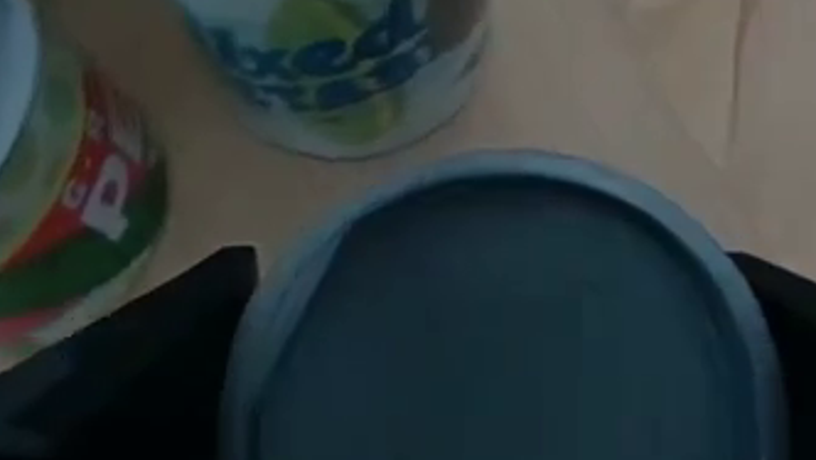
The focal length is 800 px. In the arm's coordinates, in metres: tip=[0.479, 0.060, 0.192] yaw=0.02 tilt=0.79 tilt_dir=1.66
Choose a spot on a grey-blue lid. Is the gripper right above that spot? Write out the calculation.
Grey-blue lid: pixel (505, 421)
Spot straight below the gripper: (503, 297)
Offset right in the picture ~ 0.000 m
Offset up in the picture ~ -0.018 m
Picture right, in the arm's axes = (cos(yaw), sin(yaw)) = (cos(0.02), sin(0.02)) = (1.000, 0.020)
Picture up, in the arm's axes = (-sin(yaw), cos(yaw)) = (-0.020, 1.000)
Move = offset right * picture right + offset up * picture up = 0.000 * (1.000, 0.020) + (-0.018) * (-0.020, 1.000) = (0.000, -0.018) m
Target = tip + move = (0.479, 0.060) + (0.000, -0.018) = (0.479, 0.042) m
Distance to move = sqrt(0.000**2 + (-0.018)**2) = 0.018 m
Lined up (within 0.02 m)? 0.018 < 0.02, so yes
